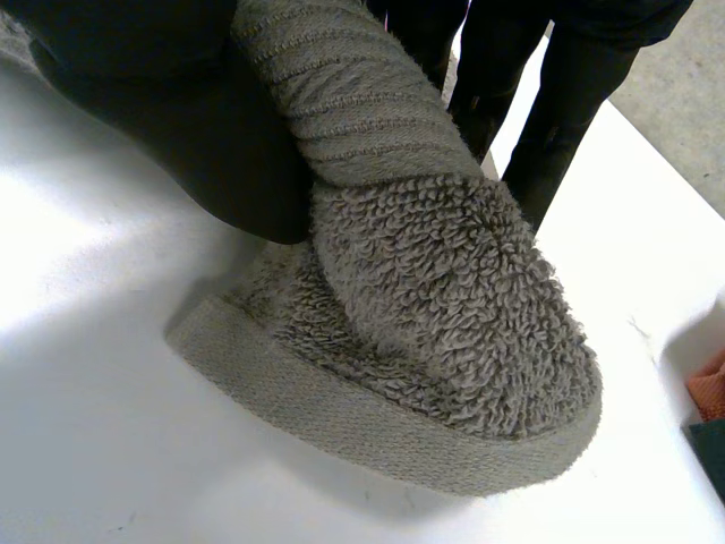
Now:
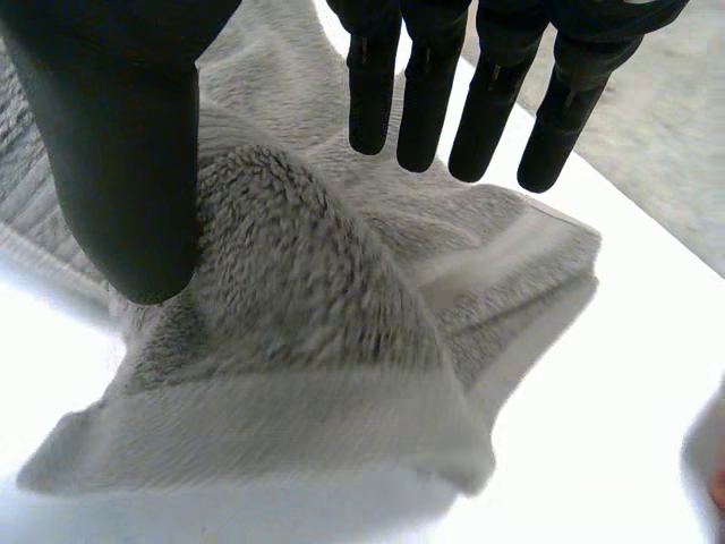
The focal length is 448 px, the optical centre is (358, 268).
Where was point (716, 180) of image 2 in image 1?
out of view
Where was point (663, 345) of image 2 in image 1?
[661, 264]
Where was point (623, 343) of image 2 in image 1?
[622, 254]
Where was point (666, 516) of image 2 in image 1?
[641, 393]
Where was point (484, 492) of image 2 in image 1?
hidden
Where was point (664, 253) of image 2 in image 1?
[675, 192]
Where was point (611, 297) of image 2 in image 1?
[616, 214]
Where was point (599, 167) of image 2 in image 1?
[621, 106]
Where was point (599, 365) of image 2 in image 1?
[596, 265]
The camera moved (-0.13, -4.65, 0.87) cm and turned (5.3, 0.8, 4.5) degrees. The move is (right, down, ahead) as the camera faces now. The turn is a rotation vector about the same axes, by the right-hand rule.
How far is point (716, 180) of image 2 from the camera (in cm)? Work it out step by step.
Same point in image 1: out of view, so can't triangulate
Depth ≈ 49.9 cm
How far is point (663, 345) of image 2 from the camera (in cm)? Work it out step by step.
Same point in image 1: (661, 264)
Lens distortion: small
With the camera's turn undone = (661, 264) rotated by (-5.3, -0.8, -4.5) degrees = (653, 282)
Disparity in y = 282 - 345 = -63 px
Pixels from centre = 282 - 268 = 14 px
Depth = (focal length * move down - pixels from centre * move ahead) / disparity = (448 * (-4.65) - 14 * 0.87) / (-63) = (-2083.2 - 12.18) / (-63) = -2095.38 / (-63) = 33.3 cm
